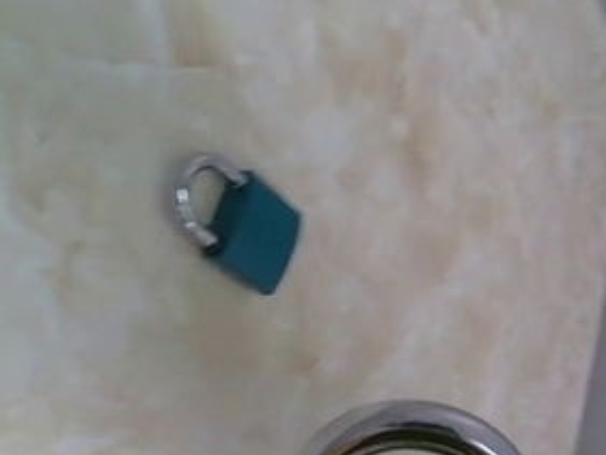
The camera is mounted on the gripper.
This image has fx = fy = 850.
**After a quarter turn to the right, which edge would the silver shackle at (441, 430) be closer to, the bottom or top?**
Bottom.

**Of left or right, which half of the picture contains the silver shackle?**
Right.

